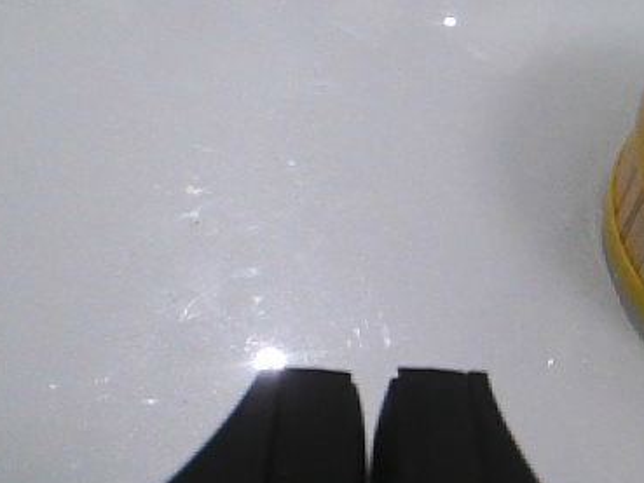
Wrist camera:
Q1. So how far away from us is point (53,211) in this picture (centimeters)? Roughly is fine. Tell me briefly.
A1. Looking through the camera, point (53,211) is about 42 cm away.

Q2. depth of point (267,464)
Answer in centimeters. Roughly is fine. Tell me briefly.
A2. Along the camera's viewing axis, point (267,464) is 9 cm out.

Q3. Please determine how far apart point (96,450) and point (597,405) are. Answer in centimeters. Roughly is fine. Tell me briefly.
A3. The direct distance between point (96,450) and point (597,405) works out to 21 cm.

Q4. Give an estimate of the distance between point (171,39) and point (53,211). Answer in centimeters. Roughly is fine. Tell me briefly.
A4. The 3D distance between point (171,39) and point (53,211) comes to 14 cm.

